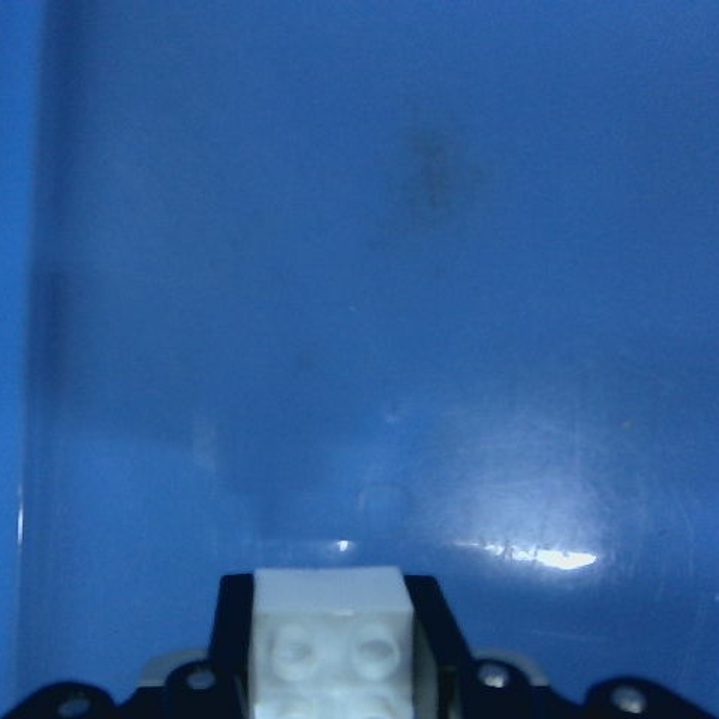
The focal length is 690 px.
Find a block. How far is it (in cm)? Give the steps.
Position in the image: (331, 629)
Edges: (250, 643), (412, 643)
Size in the image = 412 - 250 = 162 px
Physical size ~ 3.1 cm
Depth = focal length * physical size / size in the image = 690 * 3.1 / 162 = 13.2 cm
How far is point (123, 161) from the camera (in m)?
0.19
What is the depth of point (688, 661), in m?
0.20
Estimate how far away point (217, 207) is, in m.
0.19
